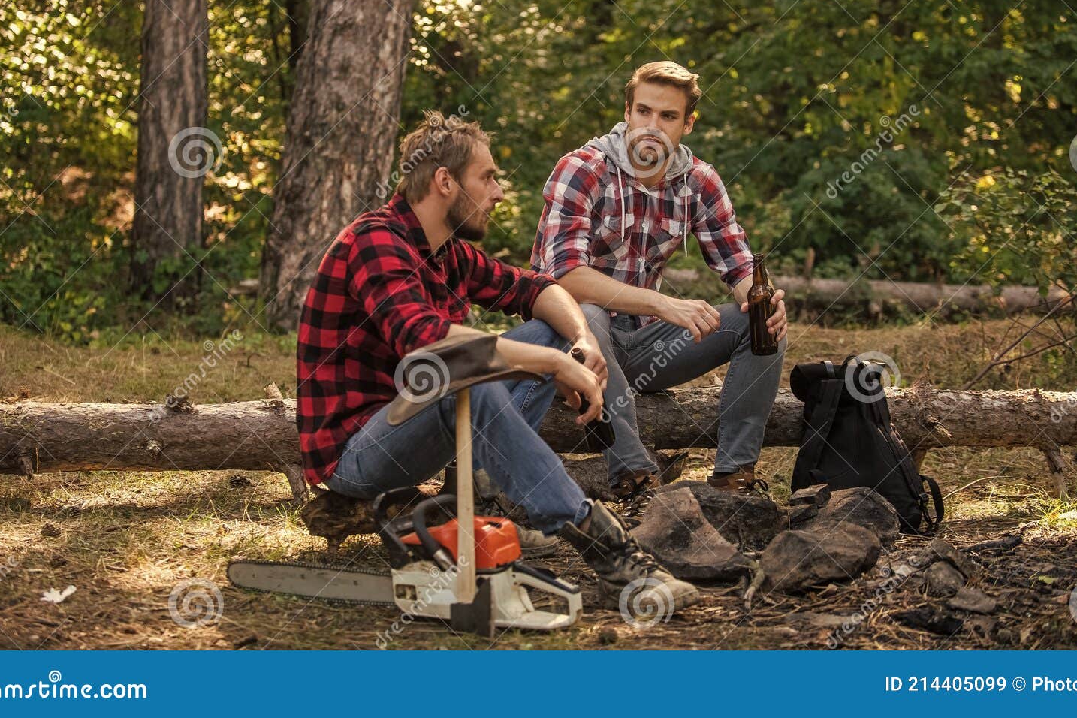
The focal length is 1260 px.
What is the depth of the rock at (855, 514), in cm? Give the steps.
Edges: (820, 508), (900, 527)
Physical size ≈ 29.0 cm
Apparent size = √((900 - 820)² + (527 - 508)²) = 82 px
Distance from the camera = focal length · physical size / apparent size = 1260 · 29.0 / 82 = 445.6 cm
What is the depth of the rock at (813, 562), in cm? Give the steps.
Edges: (760, 566), (882, 546)
Physical size ≈ 39.0 cm
Apparent size = √((882 - 760)² + (566 - 546)²) = 124 px
Distance from the camera = focal length · physical size / apparent size = 1260 · 39.0 / 124 = 396.3 cm
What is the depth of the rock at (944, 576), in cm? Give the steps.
Edges: (924, 579), (965, 579)
Physical size ≈ 12.6 cm
Apparent size = 965 - 924 = 41 px
Distance from the camera = focal length · physical size / apparent size = 1260 · 12.6 / 41 = 387.2 cm
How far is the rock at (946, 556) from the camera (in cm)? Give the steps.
Edges: (912, 553), (976, 566)
Physical size ≈ 20.8 cm
Apparent size = √((976 - 912)² + (566 - 553)²) = 65 px
Distance from the camera = focal length · physical size / apparent size = 1260 · 20.8 / 65 = 403.2 cm
